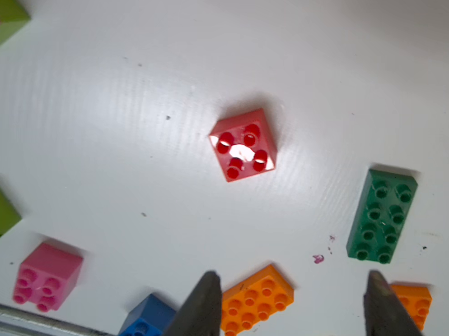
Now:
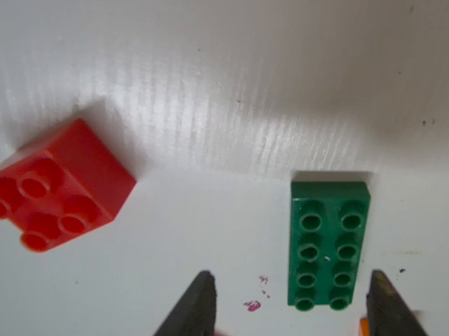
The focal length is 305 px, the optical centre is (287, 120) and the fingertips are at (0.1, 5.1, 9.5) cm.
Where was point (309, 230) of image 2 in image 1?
[378, 199]
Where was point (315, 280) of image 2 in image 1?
[373, 237]
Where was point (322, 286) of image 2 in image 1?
[375, 244]
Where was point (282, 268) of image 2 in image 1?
[347, 231]
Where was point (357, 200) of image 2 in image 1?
[408, 185]
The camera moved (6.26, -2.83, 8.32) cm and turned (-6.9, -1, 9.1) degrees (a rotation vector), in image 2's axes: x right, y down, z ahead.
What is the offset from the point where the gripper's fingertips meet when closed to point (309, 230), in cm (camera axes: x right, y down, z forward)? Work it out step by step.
In image 1: (378, 199)
Lens distortion: small
Without the rotation = (378, 199) rotated by (6.9, 1, -9.1) degrees = (390, 146)
Disparity in y = 146 - 230 = -84 px
Pixels from centre = 146 - 120 = 26 px
Depth = (focal length * move down - pixels from centre * move ahead) / disparity = (305 * (-2.83) - 26 * 8.32) / (-84) = (-863.15 - 216.32) / (-84) = -1079.47 / (-84) = 12.9 cm
Right of the camera: about 0.9 cm
Down from the camera: about 4.4 cm
Offset = (right, down, depth) - fingertips = (0.9, 4.4, 12.9) - (0.1, 5.1, 9.5) = (0.8, -0.7, 3.4) cm
Between the fingers? no
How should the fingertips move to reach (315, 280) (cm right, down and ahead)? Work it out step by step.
In image 1: (373, 237)
Lens distortion: small
Without the rotation = (373, 237) rotated by (6.9, 1, -9.1) degrees = (390, 182)
Disparity in y = 182 - 280 = -98 px
Pixels from centre = 182 - 120 = 62 px
Depth = (focal length * move down - pixels from centre * move ahead) / disparity = (305 * (-2.83) - 62 * 8.32) / (-98) = (-863.15 - 515.84) / (-98) = -1378.99 / (-98) = 14.1 cm
Right of the camera: about 1.3 cm
Down from the camera: about 6.9 cm
Offset = (right, down, depth) - fingertips = (1.3, 6.9, 14.1) - (0.1, 5.1, 9.5) = (1.2, 1.8, 4.6) cm
Between the fingers? no
